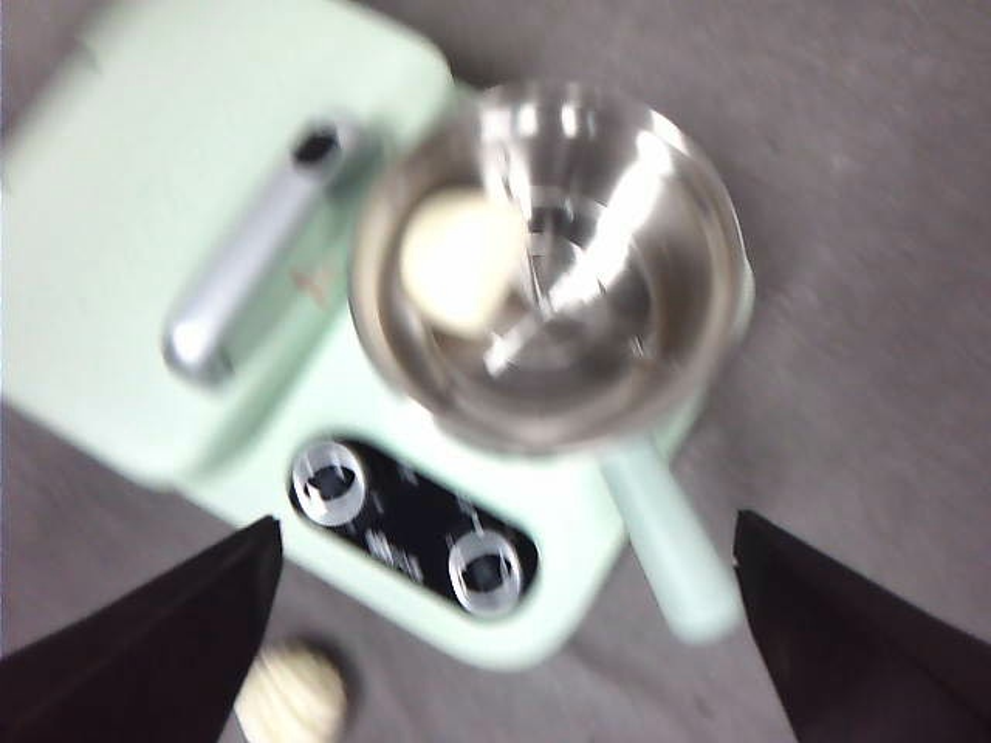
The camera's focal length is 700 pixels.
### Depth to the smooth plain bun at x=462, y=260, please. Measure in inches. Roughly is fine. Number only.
11

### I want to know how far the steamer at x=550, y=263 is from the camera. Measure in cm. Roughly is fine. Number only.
31

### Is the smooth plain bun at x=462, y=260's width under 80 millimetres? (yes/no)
yes

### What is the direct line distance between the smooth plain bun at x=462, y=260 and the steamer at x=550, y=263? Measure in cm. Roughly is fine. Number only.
4

